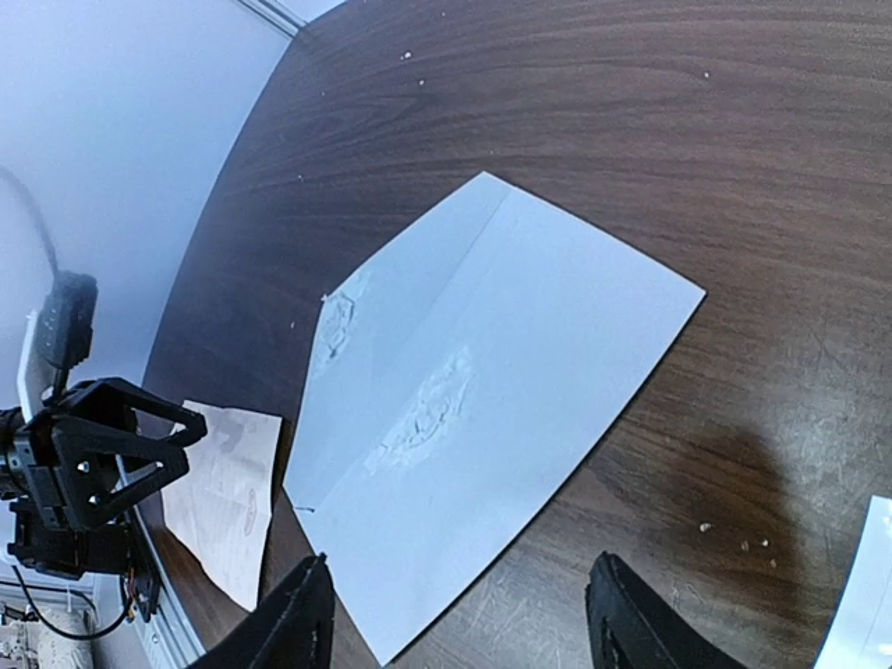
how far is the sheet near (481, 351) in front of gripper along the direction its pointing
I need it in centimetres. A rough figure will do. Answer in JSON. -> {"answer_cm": 13}
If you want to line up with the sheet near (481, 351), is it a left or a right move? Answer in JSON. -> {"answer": "right"}
